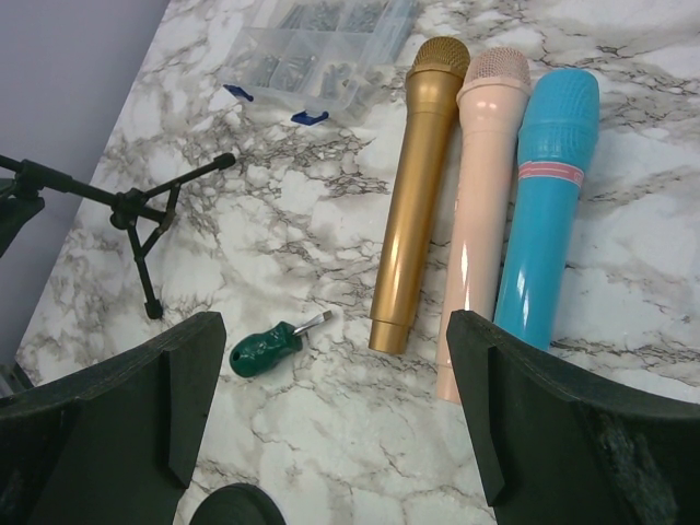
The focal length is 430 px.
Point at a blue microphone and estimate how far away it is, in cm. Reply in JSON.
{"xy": [558, 137], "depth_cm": 24.6}
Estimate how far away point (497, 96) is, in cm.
27.2
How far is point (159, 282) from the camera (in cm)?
49.6
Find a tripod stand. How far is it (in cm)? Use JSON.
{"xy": [20, 201], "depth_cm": 39.1}
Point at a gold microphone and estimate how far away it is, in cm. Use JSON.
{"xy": [435, 76], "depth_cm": 30.4}
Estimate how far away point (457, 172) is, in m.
0.320
